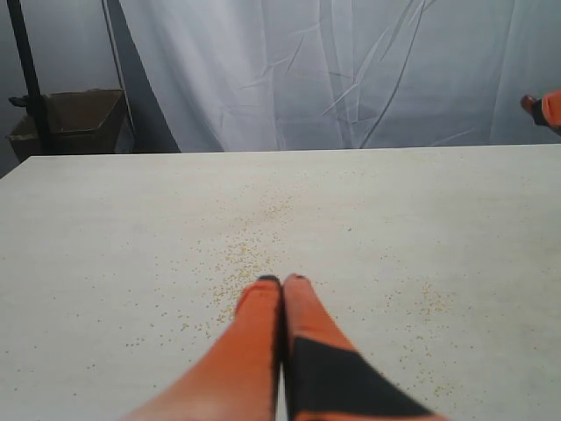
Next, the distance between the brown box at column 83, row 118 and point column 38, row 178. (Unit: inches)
15
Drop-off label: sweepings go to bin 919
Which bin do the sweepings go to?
Bin 919
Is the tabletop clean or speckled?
It is speckled with small brown crumbs or grains.
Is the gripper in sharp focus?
No, the orange and black gripper in the foreground is blurry.
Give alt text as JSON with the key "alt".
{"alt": "An orange and black gripper over a pale table scattered with brown specks, with plastic sheeting behind"}
